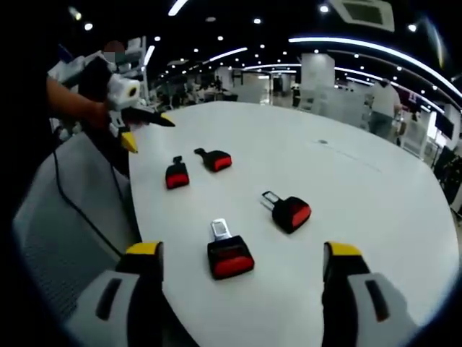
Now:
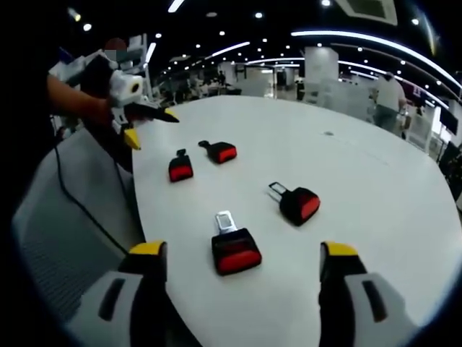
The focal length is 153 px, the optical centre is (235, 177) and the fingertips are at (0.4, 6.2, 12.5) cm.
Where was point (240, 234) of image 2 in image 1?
[234, 241]
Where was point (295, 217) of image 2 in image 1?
[287, 225]
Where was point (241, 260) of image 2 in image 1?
[235, 265]
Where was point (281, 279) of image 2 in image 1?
[273, 284]
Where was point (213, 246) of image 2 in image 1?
[208, 252]
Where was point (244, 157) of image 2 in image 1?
[239, 166]
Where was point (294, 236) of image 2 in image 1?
[286, 243]
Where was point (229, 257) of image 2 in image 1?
[224, 263]
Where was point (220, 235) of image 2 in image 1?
[215, 241]
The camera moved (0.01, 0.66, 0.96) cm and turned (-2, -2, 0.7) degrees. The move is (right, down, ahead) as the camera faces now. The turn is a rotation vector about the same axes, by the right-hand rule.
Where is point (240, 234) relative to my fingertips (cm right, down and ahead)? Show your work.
Same point in image 1: (234, 241)
Lens distortion: small
Without the rotation = (234, 241) rotated by (2, 2, -0.7) degrees = (240, 235)
Disparity in y = 235 - 234 = 1 px, too small to triangulate
Estimated depth: about 16.9 cm
Right of the camera: about 0.6 cm
Down from the camera: about 6.7 cm
From the fingertips = (right, down, depth) - fingertips = (0.6, 6.7, 16.9) - (0.4, 6.2, 12.5) = (0.2, 0.5, 4.4) cm
Between the fingers? no
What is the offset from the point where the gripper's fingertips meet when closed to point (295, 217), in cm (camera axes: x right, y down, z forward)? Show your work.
Same point in image 1: (287, 225)
Lens distortion: small
Without the rotation = (287, 225) rotated by (2, 2, -0.7) degrees = (293, 219)
Disparity in x = 293 - 295 = -2 px, too small to triangulate
Estimated depth: about 19.0 cm
Right of the camera: about 8.1 cm
Down from the camera: about 5.4 cm
From the fingertips = (right, down, depth) - fingertips = (8.1, 5.4, 19.0) - (0.4, 6.2, 12.5) = (7.7, -0.8, 6.5) cm
Between the fingers? no
